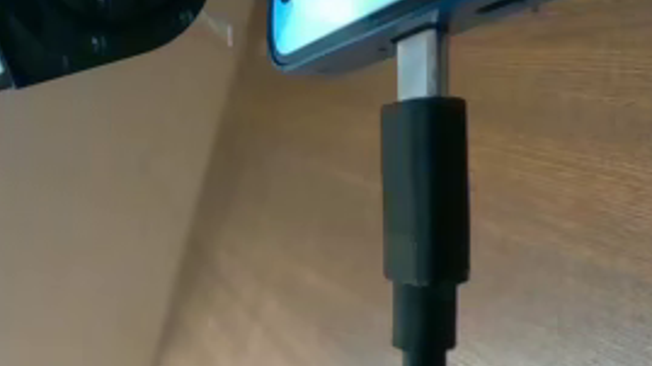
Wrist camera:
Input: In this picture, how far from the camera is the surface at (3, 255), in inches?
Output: 33.1 inches
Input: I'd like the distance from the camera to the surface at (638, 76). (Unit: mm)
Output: 329 millimetres
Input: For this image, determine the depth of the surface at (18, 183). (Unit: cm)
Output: 82.9 centimetres
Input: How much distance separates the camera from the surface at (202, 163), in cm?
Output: 88.5 centimetres
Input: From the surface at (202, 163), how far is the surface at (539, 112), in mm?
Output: 553 millimetres
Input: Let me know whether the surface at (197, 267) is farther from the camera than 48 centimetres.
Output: yes
